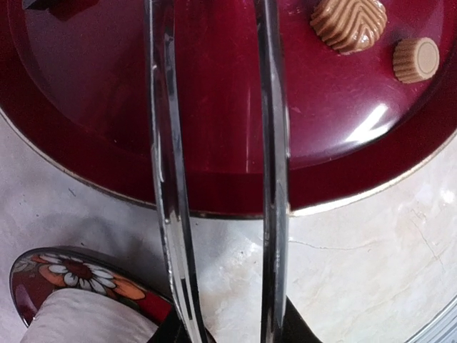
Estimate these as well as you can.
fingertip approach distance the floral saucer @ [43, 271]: 1.9 cm
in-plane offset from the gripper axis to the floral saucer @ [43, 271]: left 11.8 cm, then down 2.2 cm
